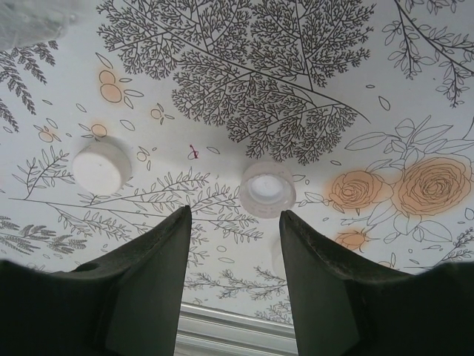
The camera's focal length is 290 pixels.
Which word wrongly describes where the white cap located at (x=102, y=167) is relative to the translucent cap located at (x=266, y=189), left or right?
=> right
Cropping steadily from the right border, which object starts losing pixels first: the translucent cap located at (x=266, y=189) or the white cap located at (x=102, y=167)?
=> the translucent cap
